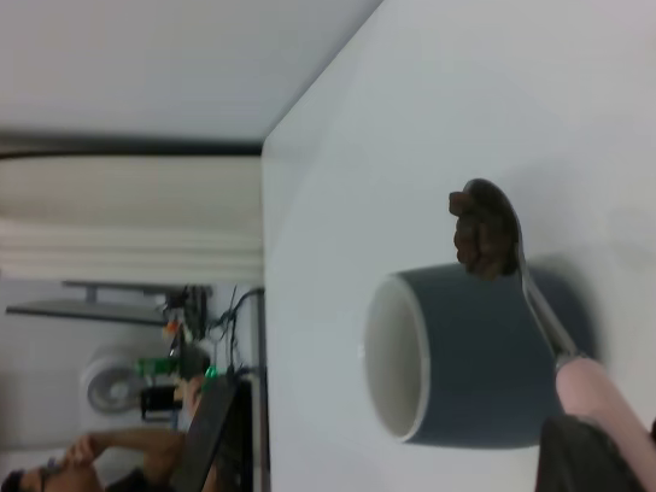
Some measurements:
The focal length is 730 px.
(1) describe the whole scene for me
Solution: A spoon with a pink handle holds some brown chunks next to a dark grey mug with a pale interior, against a white surface. The background is blurry, with cables, equipment and a person with a raised arm.
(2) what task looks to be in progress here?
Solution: Moving brown chunks with a spoon, probably into the mug.
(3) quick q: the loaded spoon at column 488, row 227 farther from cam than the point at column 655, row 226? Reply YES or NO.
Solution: NO
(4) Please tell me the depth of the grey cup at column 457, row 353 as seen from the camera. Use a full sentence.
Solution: From where the picture was taken, the grey cup at column 457, row 353 is about 12.0 in away.
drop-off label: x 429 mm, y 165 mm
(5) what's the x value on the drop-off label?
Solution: 429 mm
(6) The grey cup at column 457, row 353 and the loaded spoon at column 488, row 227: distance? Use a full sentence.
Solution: Measured point to point, the grey cup at column 457, row 353 and the loaded spoon at column 488, row 227 are 4.8 in apart.
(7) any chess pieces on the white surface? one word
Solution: No
